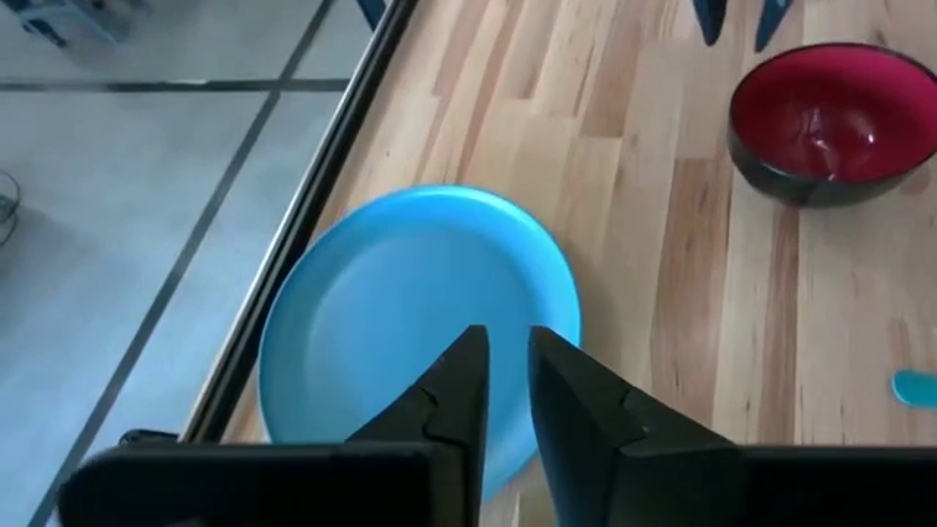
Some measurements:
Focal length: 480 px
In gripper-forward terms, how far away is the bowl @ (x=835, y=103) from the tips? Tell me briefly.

0.238 meters.

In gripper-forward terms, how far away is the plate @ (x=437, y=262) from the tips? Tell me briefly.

0.273 meters.

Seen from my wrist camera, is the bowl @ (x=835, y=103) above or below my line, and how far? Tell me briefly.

Shift 0.052 meters up to line up.

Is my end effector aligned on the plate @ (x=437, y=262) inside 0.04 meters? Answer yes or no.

No.

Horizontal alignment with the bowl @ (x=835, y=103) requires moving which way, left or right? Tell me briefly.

Right, as far as I can tell.

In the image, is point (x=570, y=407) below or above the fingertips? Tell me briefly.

In the image, point (x=570, y=407) is below the fingertips.

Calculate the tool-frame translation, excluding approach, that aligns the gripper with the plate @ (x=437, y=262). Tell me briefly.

Go 0.040 meters left and 0.074 meters down.

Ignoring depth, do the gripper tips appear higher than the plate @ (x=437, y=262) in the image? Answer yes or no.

No.

